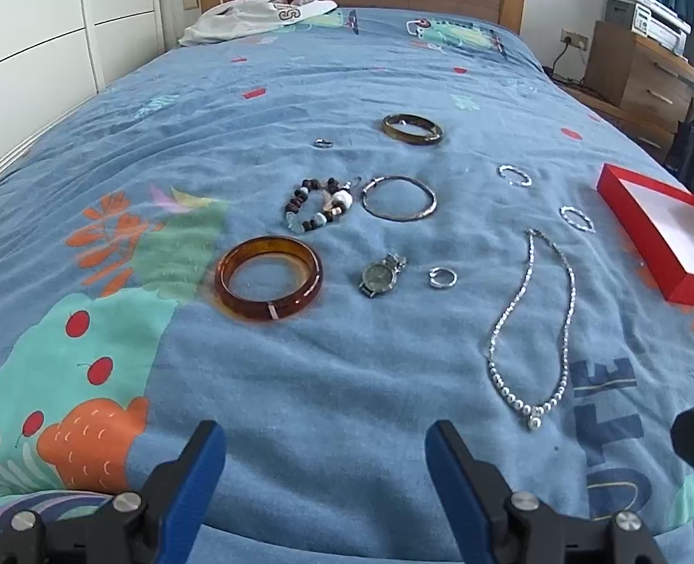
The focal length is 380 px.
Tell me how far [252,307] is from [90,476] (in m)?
0.146

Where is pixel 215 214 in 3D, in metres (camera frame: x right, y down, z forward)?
(-0.112, -0.060, 0.312)

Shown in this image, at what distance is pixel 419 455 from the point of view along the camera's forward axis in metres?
0.177

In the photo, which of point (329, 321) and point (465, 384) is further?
point (329, 321)

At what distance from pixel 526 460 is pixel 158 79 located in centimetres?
96.4

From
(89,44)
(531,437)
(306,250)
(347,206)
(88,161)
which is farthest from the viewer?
(89,44)

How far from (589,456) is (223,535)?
213mm

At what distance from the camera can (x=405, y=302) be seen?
0.834 ft

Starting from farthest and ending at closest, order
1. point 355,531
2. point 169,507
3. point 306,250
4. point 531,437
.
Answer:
point 306,250
point 531,437
point 355,531
point 169,507

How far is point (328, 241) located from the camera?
29.4 cm

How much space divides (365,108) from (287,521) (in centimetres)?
50.0

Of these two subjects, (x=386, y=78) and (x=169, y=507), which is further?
(x=386, y=78)

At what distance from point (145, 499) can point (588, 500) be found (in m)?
0.226

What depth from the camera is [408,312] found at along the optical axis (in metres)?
0.247

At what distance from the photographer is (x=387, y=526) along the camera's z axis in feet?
0.509

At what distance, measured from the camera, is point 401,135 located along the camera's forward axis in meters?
0.423

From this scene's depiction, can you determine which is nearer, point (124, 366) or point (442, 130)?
point (124, 366)

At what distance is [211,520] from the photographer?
15.0 cm

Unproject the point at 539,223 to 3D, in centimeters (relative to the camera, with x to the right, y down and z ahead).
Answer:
(17.7, -5.7, 31.9)

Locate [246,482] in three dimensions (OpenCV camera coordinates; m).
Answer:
(-0.049, 0.098, 0.164)

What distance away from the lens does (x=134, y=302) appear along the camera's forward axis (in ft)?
0.805

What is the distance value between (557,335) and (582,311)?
4.0 centimetres

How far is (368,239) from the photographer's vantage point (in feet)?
0.981
